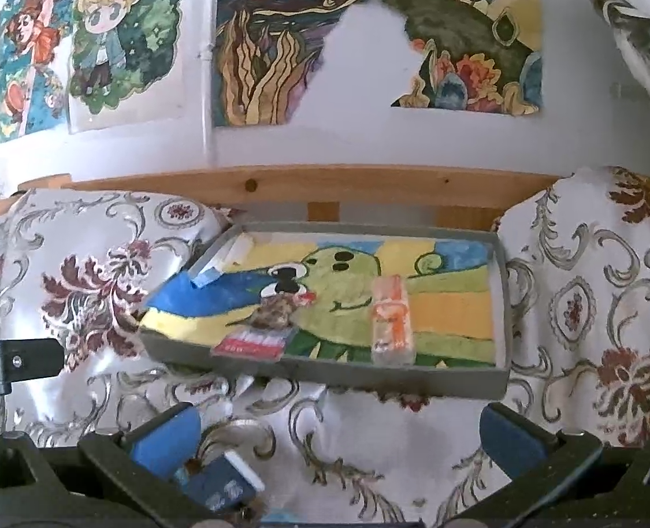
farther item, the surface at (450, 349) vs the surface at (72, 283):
the surface at (72, 283)
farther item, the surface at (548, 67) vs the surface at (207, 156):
the surface at (207, 156)
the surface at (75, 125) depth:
703 millimeters
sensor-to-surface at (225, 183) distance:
633 millimeters
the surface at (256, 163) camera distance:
684 millimeters
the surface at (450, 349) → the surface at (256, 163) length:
451 millimeters
